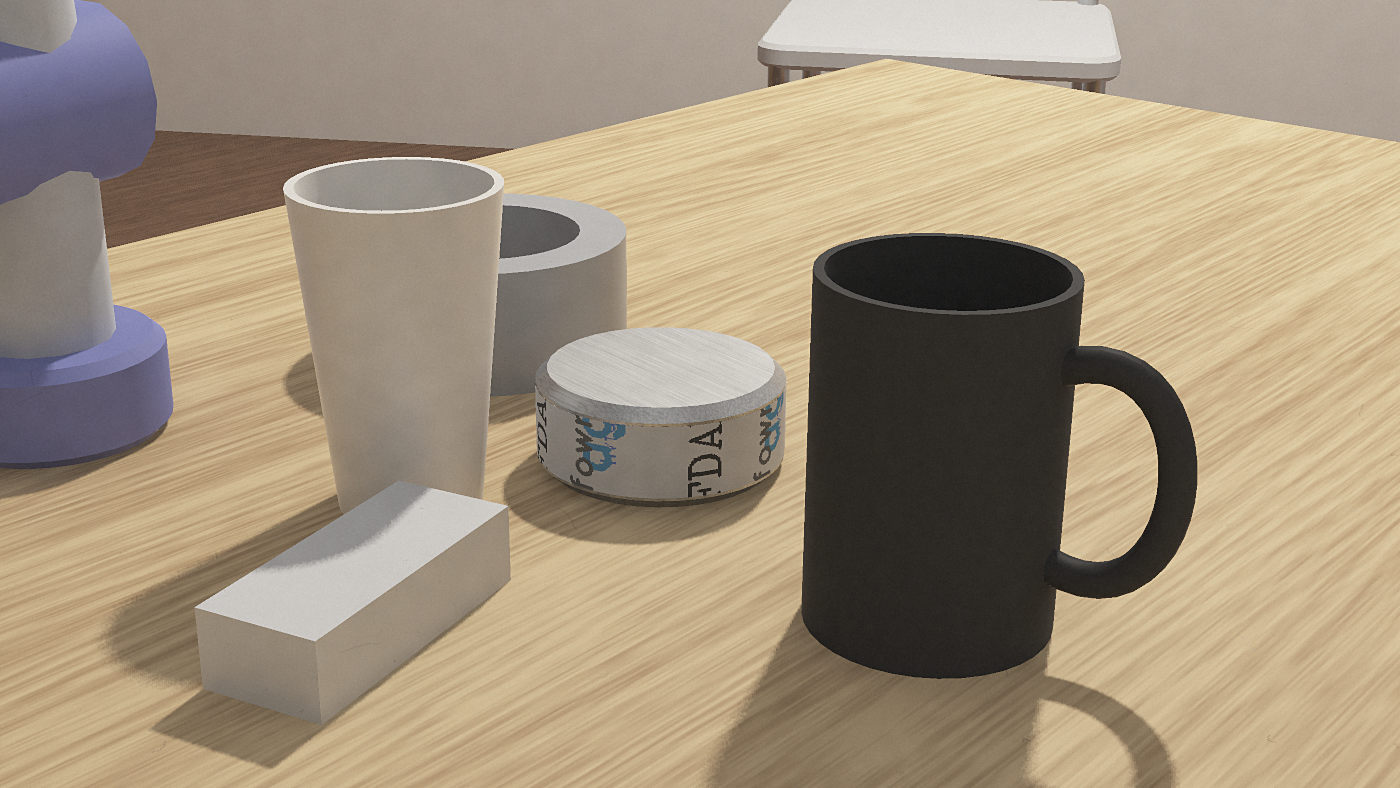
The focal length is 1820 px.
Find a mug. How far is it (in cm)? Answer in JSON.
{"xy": [960, 453], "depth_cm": 46.7}
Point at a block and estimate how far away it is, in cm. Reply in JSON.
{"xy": [352, 600], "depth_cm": 47.8}
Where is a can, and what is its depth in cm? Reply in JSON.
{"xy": [660, 416], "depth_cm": 57.7}
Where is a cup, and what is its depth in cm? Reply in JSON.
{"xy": [400, 316], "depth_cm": 54.0}
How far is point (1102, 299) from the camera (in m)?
0.795
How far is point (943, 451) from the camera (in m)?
0.467
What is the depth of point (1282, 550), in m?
0.566
